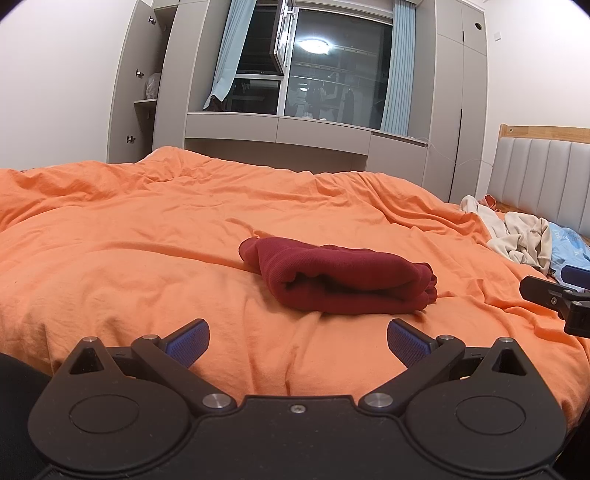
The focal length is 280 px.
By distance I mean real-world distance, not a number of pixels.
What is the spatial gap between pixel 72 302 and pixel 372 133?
204.6 cm

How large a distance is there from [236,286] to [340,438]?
9.21 inches

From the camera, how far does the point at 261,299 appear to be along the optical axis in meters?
0.262

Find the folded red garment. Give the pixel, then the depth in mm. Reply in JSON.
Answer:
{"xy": [339, 283], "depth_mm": 277}

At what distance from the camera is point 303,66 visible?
2.372 m

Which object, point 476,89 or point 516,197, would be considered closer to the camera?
point 516,197

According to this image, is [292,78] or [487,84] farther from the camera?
[292,78]

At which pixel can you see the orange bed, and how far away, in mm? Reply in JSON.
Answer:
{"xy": [148, 259], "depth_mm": 265}

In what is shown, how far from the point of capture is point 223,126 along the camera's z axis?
1.804 meters

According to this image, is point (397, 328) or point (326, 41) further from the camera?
point (326, 41)

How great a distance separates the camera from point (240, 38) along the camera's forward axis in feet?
6.158

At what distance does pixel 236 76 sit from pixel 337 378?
278.0cm

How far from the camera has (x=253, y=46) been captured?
2.086m

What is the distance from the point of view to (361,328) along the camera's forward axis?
25.1cm

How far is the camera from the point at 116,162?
171.4 cm

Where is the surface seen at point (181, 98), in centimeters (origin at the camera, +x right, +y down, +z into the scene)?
(-88.7, -117.7, 169.7)

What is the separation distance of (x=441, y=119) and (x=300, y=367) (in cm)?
225.7

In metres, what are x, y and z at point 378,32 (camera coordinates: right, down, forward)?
(0.848, -2.404, 2.172)

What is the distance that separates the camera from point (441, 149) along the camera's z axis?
1863 millimetres
